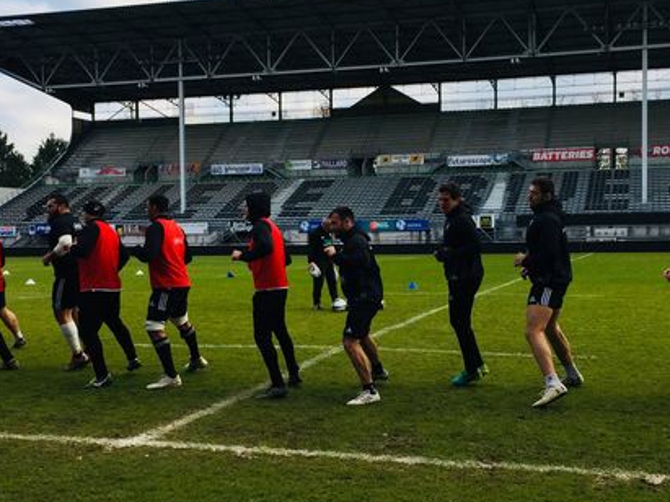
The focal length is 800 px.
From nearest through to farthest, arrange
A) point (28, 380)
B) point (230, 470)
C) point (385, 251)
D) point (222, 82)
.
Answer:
point (230, 470)
point (28, 380)
point (385, 251)
point (222, 82)

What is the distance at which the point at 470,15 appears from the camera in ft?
139

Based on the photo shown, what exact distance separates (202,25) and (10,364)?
38.7m

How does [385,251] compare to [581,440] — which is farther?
[385,251]

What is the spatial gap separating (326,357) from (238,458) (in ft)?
13.6

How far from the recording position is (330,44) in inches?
1852

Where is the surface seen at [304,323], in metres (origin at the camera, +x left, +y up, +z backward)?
(0.50, -1.17, -12.90)

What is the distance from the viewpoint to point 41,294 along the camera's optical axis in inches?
775

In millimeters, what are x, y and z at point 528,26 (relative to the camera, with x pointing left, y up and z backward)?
(-10125, 11697, -41429)

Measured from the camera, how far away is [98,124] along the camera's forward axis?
62296 mm

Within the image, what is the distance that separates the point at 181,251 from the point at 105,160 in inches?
2084

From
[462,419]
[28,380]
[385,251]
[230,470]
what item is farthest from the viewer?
[385,251]

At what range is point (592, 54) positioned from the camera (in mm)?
43008

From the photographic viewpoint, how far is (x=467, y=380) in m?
7.88

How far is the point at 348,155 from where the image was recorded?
53.9 metres

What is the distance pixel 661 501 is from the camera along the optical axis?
4.46m

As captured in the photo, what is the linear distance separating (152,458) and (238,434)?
31.4 inches

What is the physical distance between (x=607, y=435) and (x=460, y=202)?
2.99 metres

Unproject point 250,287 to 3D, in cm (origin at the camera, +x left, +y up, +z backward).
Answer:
(218, -94, -2054)

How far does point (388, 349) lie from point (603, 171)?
41.4m

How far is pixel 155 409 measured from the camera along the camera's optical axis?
7.01 metres

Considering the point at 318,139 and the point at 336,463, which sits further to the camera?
the point at 318,139

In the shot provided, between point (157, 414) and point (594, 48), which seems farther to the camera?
point (594, 48)
